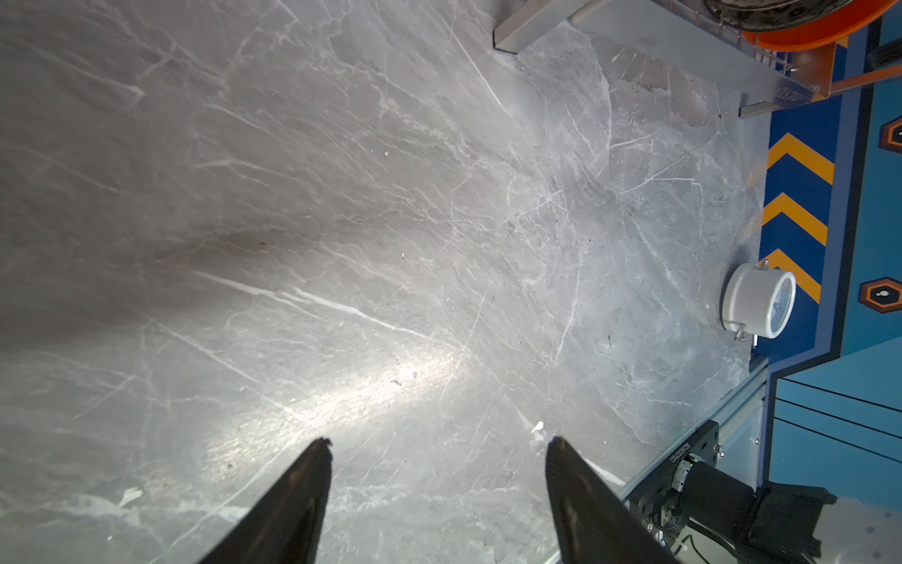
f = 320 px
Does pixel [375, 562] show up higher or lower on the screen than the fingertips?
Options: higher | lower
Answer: lower
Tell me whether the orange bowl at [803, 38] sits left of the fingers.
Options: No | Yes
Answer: No
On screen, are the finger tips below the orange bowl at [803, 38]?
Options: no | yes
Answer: yes
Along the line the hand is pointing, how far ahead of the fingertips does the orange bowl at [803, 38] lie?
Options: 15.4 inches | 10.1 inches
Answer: 10.1 inches
